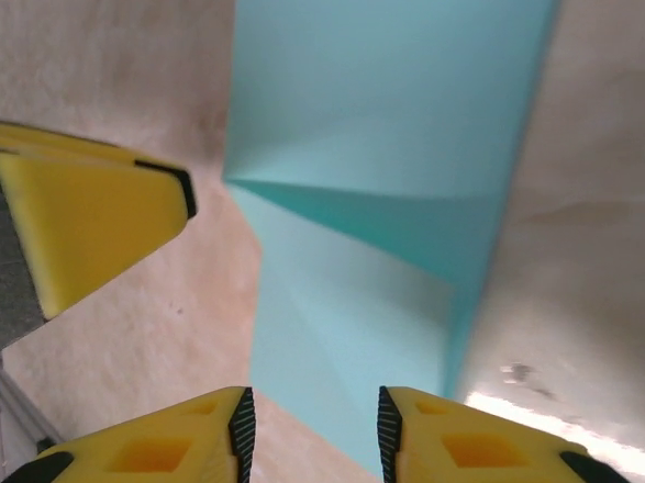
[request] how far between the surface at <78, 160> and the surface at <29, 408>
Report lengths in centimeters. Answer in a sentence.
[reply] The distance is about 52.4 centimetres.
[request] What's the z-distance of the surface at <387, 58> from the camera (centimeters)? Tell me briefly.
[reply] About 13.9 centimetres from the camera.
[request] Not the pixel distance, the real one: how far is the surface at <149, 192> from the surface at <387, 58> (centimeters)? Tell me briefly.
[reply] Around 8.5 centimetres, point to point.
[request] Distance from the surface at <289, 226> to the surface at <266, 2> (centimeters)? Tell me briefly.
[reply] Best guess: 9.0 centimetres.
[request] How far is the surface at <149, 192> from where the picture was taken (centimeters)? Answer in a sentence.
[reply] That's 10.5 centimetres.
